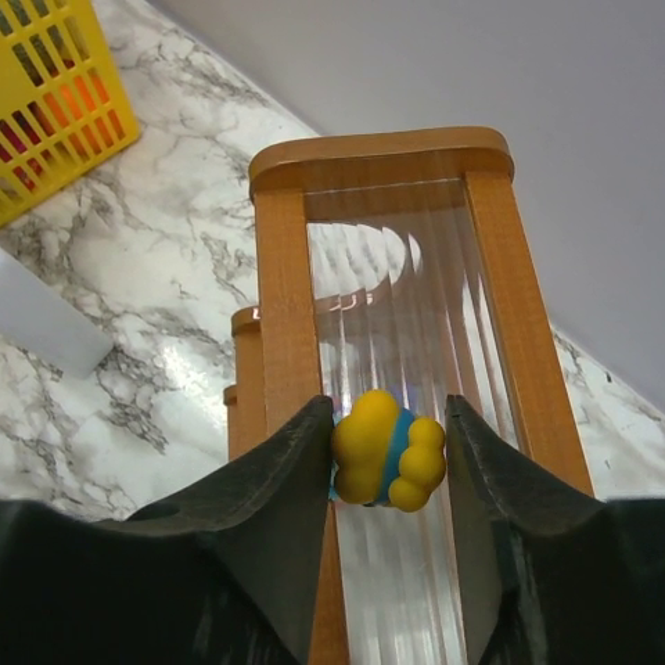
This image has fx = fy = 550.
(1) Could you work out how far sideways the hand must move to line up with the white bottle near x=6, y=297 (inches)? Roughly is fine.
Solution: left: 11 inches
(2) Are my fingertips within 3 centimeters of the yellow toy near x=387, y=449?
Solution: yes
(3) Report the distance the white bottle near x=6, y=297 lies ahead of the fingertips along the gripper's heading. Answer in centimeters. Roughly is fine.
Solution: 18 centimeters
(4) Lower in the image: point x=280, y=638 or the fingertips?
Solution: point x=280, y=638
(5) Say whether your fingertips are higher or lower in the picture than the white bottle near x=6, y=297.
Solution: lower
